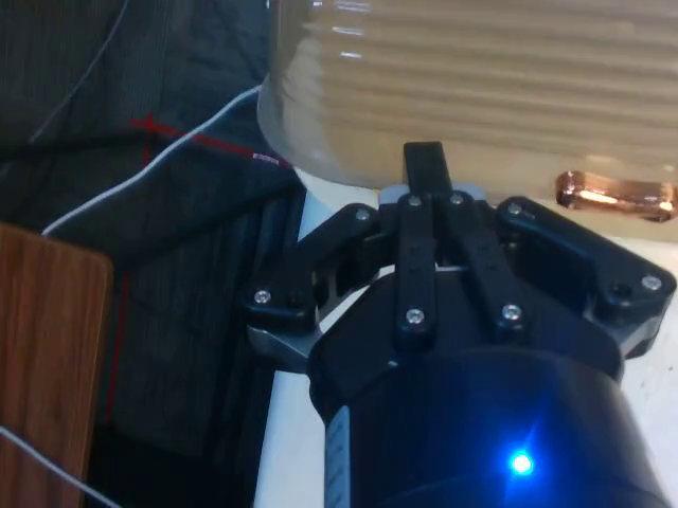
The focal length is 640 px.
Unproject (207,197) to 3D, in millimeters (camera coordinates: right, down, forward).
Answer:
(-290, -148, 1397)

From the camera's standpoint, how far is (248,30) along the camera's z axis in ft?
4.212

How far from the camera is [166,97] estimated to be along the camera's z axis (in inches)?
53.53

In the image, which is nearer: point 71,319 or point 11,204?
point 71,319

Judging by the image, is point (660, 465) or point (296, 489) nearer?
point (660, 465)

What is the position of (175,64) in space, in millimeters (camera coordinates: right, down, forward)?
(-341, -415, 1337)

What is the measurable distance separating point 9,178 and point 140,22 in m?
0.484

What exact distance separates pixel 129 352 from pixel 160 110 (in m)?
0.588

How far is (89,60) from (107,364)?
71.1 cm

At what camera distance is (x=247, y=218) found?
1.387 m

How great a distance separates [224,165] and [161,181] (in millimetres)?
154

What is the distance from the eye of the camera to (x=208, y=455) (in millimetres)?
1572

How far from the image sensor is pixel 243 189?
1.375m

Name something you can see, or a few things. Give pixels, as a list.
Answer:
- copper handle [618,196]

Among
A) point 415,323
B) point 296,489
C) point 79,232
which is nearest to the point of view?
point 415,323

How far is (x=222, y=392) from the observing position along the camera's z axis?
151.0 cm

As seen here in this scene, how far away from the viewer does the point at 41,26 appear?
4.581 feet

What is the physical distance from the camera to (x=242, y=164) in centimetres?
135.9
